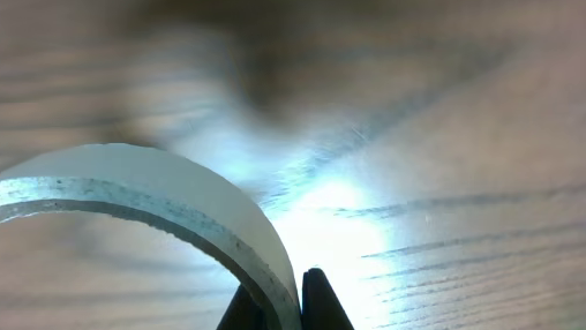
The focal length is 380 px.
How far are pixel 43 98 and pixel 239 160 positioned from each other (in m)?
0.081

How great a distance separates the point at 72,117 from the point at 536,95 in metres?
0.184

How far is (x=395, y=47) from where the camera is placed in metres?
0.140

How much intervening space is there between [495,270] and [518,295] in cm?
1.9

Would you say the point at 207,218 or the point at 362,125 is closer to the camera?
the point at 207,218

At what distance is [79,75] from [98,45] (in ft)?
0.048

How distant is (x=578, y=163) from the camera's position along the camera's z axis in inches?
6.04

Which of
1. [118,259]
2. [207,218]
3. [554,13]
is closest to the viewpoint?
[207,218]

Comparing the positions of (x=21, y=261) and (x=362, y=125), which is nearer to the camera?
(x=362, y=125)

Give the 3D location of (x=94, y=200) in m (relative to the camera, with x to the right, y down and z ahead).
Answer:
(-0.034, 0.006, 0.064)

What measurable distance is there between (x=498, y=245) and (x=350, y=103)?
9.4cm

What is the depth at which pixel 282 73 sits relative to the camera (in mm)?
143

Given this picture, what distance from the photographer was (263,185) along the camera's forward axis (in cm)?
15.8

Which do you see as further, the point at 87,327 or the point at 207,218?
the point at 87,327

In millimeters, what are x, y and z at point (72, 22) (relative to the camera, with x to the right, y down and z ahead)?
(-82, -53, 138)

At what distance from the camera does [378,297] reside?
17.6 cm

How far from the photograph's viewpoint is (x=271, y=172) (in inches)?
6.15

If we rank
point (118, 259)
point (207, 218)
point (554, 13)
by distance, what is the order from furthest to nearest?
point (118, 259), point (554, 13), point (207, 218)

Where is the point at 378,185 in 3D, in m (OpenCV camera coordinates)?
(0.036, 0.008, 0.157)

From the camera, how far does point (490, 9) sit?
0.135 metres

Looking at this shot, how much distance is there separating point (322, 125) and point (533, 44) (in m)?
0.085

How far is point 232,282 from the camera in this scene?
174 mm

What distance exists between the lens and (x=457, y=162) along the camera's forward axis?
15.4cm
